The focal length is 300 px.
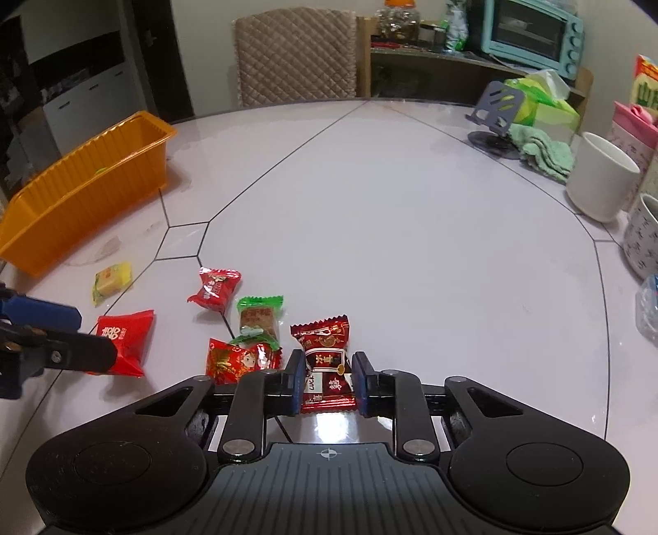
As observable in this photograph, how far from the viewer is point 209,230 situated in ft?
0.86

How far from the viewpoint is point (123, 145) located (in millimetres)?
371

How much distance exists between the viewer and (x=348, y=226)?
25.6 cm

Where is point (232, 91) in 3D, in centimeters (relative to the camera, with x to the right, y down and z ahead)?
(-43.2, -86.7, 114.0)

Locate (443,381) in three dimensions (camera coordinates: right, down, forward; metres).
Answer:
(0.068, 0.057, 0.166)

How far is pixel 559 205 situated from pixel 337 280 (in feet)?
0.93

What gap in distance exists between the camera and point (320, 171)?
31.7 cm

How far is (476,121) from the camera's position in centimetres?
33.1

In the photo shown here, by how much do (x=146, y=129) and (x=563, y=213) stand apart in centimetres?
55.2

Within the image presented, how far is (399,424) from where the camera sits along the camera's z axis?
66mm

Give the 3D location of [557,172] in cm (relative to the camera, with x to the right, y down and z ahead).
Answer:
(30.4, -14.8, 30.4)

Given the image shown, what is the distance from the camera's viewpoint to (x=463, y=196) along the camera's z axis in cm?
28.2

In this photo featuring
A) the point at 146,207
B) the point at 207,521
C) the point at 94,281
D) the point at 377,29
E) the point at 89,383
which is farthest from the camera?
the point at 377,29

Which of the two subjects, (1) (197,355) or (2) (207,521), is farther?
(1) (197,355)

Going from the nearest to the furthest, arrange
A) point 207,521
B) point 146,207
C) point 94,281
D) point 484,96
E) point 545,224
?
1. point 207,521
2. point 94,281
3. point 545,224
4. point 146,207
5. point 484,96

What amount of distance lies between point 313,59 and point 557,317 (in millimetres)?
1069

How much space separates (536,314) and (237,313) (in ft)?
0.71

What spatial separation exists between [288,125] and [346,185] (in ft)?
0.65

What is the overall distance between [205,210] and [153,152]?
0.326 ft

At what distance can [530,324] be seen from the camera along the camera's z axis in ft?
0.61

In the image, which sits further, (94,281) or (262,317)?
(94,281)

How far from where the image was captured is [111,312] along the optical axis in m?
0.21

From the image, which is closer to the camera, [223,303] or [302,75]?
[223,303]
